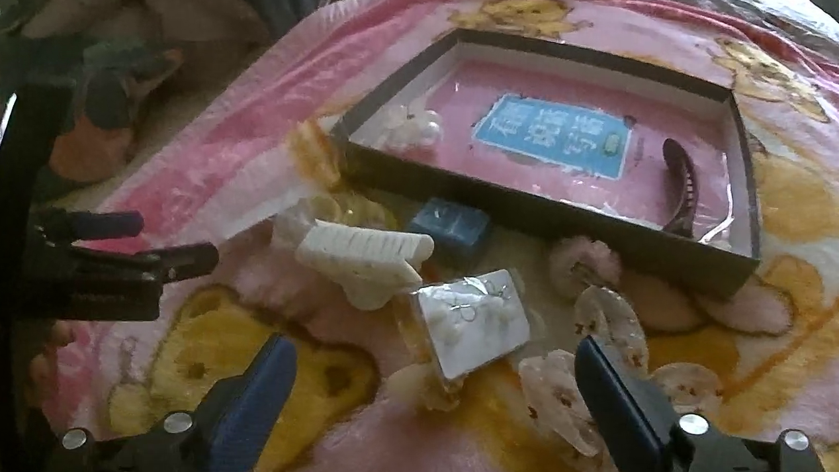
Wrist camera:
1. For a two-finger grasp, how wide is the white earring card located at (x=473, y=320)? Answer in a sentence.
The real width of the white earring card located at (x=473, y=320) is roughly 4.1 centimetres.
2. Need depth of the blue card located at (x=548, y=136) from the camera. Answer in a sentence.
Measured from the camera, the blue card located at (x=548, y=136) is 31.4 centimetres away.
3. Farther one, the shallow dark box located at (x=544, y=202) or the white earring card located at (x=473, y=320)? Answer in a sentence.
Between the shallow dark box located at (x=544, y=202) and the white earring card located at (x=473, y=320), the object deeper in the scene is the shallow dark box.
4. What is the distance between the camera and the small blue box located at (x=455, y=222)? Answer in a sentence.
The z-distance from the camera to the small blue box located at (x=455, y=222) is 23.4 centimetres.
